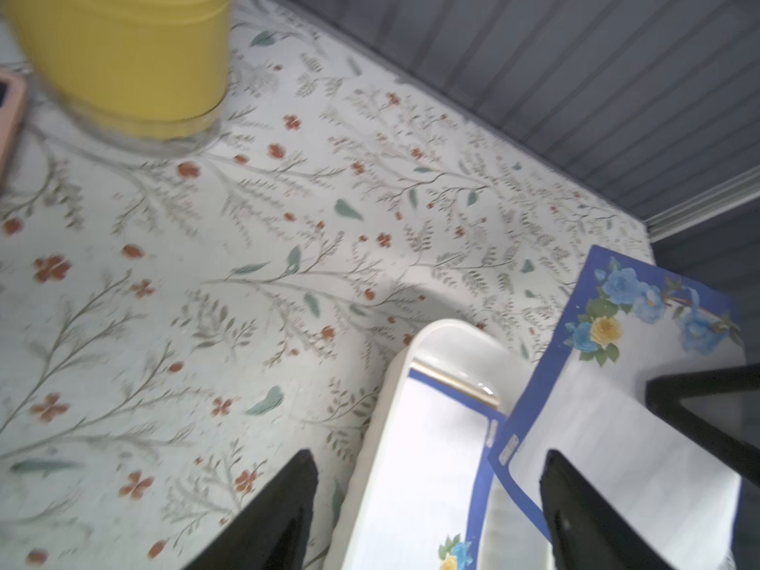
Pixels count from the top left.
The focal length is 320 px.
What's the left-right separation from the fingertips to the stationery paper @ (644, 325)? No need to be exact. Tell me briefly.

About 5 in to the right, I think.

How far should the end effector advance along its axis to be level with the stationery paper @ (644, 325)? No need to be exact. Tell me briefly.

3 in in the pointing direction.

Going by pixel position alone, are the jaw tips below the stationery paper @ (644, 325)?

Yes.

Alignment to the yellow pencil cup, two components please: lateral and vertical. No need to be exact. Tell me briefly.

Roughly 6 in to the left and 4 in up.

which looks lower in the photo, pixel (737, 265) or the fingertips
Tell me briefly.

The fingertips are lower in the photo.

